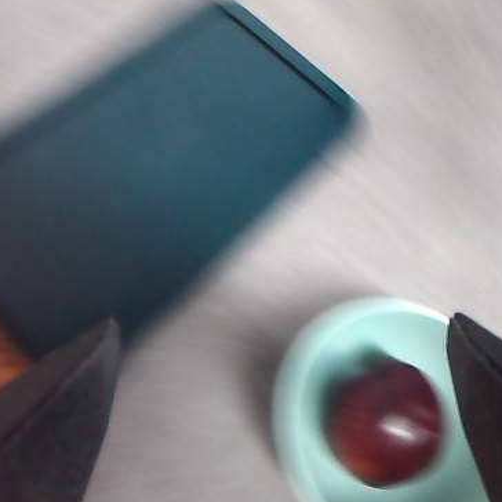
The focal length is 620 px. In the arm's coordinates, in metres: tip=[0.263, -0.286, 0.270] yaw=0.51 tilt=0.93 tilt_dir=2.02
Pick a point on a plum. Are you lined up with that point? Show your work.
Plum: at (386, 424)
Spot straight below the gripper: (249, 494)
Error right in the image ≈ 0.064 m
Error up in the image ≈ 0.025 m
Image right, in the arm's axes = (cos(yaw), sin(yaw)) = (cos(0.51), sin(0.51)) = (0.873, 0.488)
Image up, in the arm's axes = (-sin(yaw), cos(yaw)) = (-0.488, 0.873)
Move = error right · image right + error up · image up = 0.064 · (0.873, 0.488) + 0.025 · (-0.488, 0.873) = (0.044, 0.053) m
Target = tip + move = (0.263, -0.286) + (0.044, 0.053) = (0.307, -0.233) m
Distance to move = √(0.044² + 0.053²) = 0.069 m
Lined up (within 0.02 m)? 0.069 ≥ 0.02, so no
